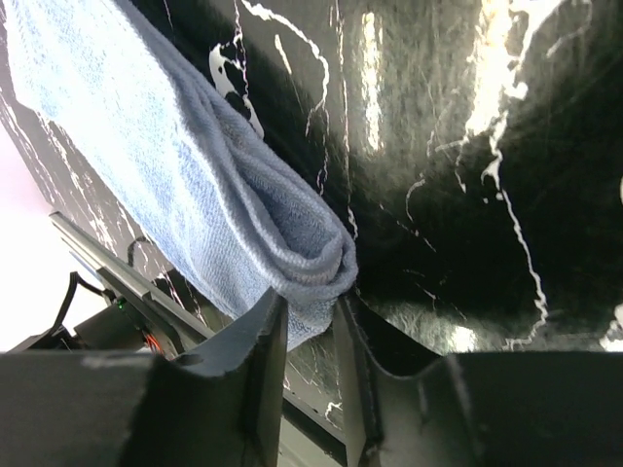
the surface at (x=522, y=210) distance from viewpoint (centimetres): 8.7
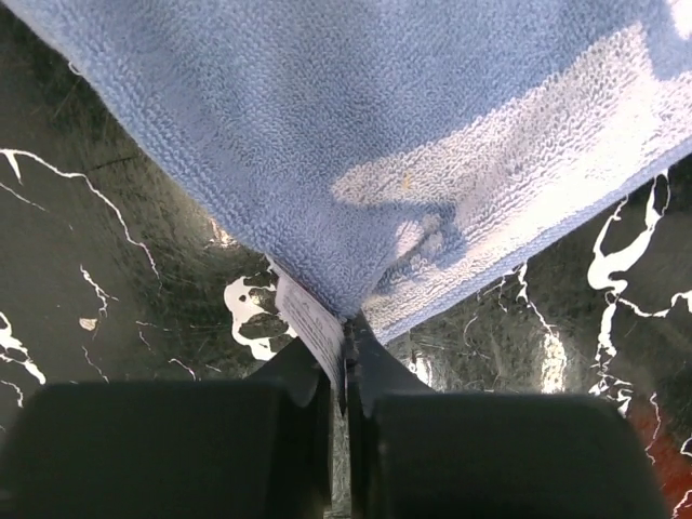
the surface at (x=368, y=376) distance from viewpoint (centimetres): 8.4
